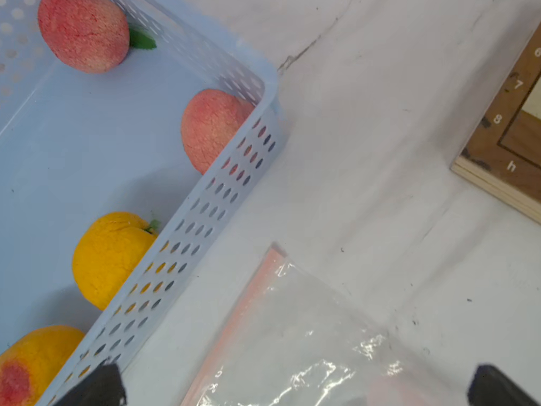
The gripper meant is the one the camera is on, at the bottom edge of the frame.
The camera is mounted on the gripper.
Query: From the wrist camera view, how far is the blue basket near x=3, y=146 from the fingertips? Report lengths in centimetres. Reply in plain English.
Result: 36.8 cm from the fingertips.
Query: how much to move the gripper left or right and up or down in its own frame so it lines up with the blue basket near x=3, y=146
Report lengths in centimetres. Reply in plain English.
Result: In the gripper frame, pointing the fingers straight at the blue basket near x=3, y=146 calls for a shift of 27.0 cm to the left and 3.1 cm down.
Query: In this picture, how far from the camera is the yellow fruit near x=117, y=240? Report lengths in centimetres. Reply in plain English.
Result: It's 22.9 cm away.
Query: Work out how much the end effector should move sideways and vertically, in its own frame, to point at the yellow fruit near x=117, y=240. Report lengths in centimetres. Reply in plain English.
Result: Move the gripper 11.3 cm to the left and 4.4 cm down.
